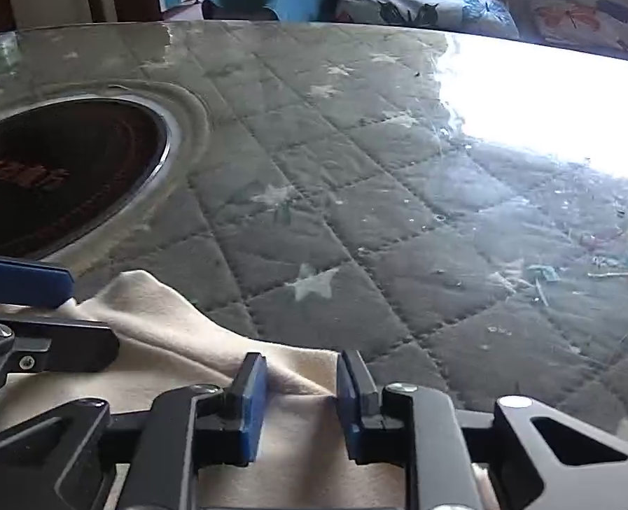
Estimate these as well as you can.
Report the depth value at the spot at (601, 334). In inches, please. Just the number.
7.6
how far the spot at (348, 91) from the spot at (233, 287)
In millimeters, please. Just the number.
217
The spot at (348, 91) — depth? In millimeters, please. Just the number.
380
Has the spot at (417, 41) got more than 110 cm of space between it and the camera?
no
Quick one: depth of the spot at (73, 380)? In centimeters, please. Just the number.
16.9
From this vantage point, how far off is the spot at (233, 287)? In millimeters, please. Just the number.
224
